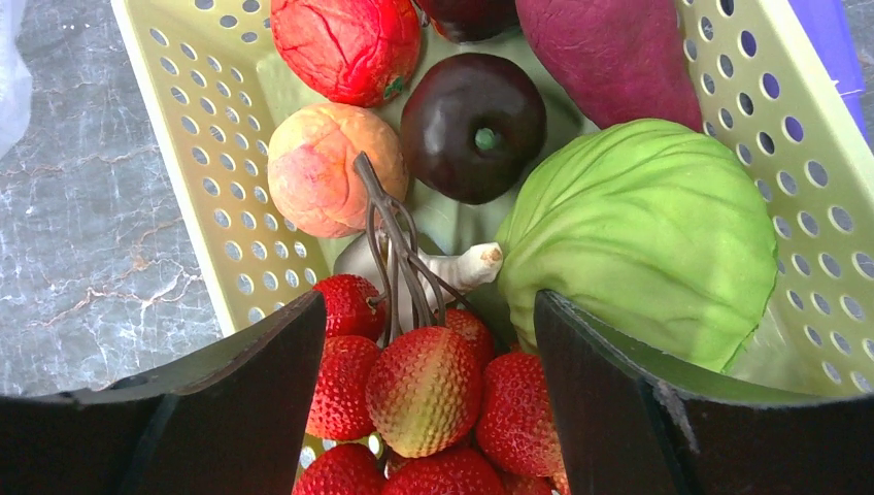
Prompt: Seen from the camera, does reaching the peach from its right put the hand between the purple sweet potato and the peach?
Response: yes

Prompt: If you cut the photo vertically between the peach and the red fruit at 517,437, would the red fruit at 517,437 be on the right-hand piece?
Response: yes

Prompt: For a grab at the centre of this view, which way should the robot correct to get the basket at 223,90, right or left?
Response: left

